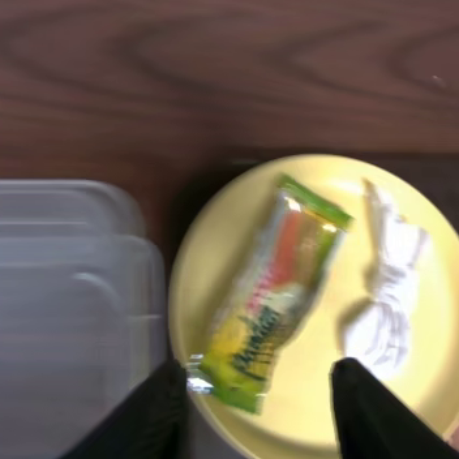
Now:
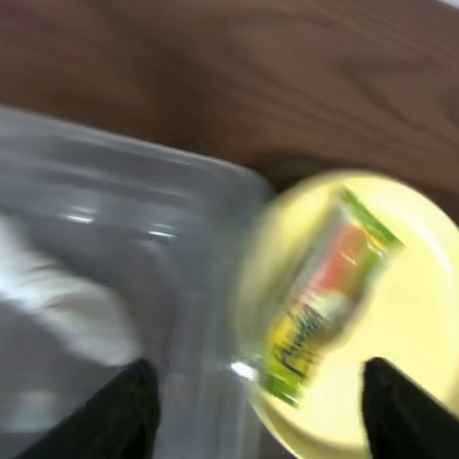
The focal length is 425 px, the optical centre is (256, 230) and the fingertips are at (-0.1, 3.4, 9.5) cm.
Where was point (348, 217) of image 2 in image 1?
[292, 203]
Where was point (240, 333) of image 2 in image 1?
[186, 349]
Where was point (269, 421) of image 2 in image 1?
[230, 435]
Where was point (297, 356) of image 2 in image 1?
[254, 360]
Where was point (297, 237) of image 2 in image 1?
[239, 238]
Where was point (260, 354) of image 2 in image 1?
[214, 366]
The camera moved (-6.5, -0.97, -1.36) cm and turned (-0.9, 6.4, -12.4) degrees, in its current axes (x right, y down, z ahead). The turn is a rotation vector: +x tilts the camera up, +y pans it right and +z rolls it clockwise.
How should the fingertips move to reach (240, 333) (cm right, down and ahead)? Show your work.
Same point in image 1: (186, 349)
Lens distortion: small
With the camera's turn undone = (186, 349) rotated by (0.9, -6.4, 12.4) degrees = (113, 322)
Disparity in x = 113 − 240 = -127 px
Pixels from centre = 113 − 256 = -143 px
Depth = (focal length × move right − pixels from centre × move ahead) / disparity = (425 × (-6.5) − (-143) × (-1.36)) / (-127) = (-2762.5 − 194.48) / (-127) = -2956.98 / (-127) = 23.3 cm
Right of the camera = (x − centre x) × depth / focal length = (240 − 256) × 23.3 / 425 = -0.9 cm
Down from the camera = (y − centre y) × depth / focal length = (333 − 230) × 23.3 / 425 = 5.6 cm
Offset = (right, down, depth) − fingertips = (-0.9, 5.6, 23.3) − (-0.1, 3.4, 9.5) = (-0.8, 2.2, 13.8) cm
Between the fingers? no
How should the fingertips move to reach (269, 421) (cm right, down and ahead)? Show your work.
Same point in image 1: (230, 435)
Lens distortion: small
With the camera's turn undone = (230, 435) rotated by (0.9, -6.4, 12.4) degrees = (139, 415)
Disparity in x = 139 − 269 = -130 px
Pixels from centre = 139 − 256 = -117 px
Depth = (focal length × move right − pixels from centre × move ahead) / disparity = (425 × (-6.5) − (-117) × (-1.36)) / (-130) = (-2762.5 − 159.12) / (-130) = -2921.62 / (-130) = 22.5 cm
Right of the camera = (x − centre x) × depth / focal length = (269 − 256) × 22.5 / 425 = 0.7 cm
Down from the camera = (y − centre y) × depth / focal length = (421 − 230) × 22.5 / 425 = 10.1 cm
Offset = (right, down, depth) − fingertips = (0.7, 10.1, 22.5) − (-0.1, 3.4, 9.5) = (0.8, 6.7, 13.0) cm
Between the fingers? no
